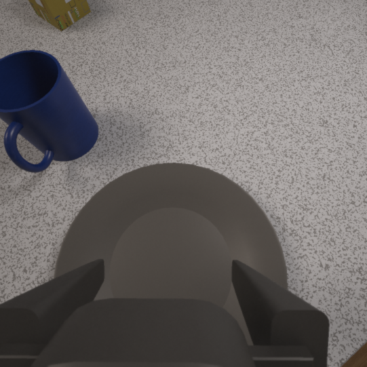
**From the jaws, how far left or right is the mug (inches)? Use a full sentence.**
The lateral offset of the mug from the gripper fingertips is 5.0 in to the left.

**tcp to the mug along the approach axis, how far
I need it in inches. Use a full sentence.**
Only counting the approach direction, the mug is forward of the fingertip plane by 3.5 in.

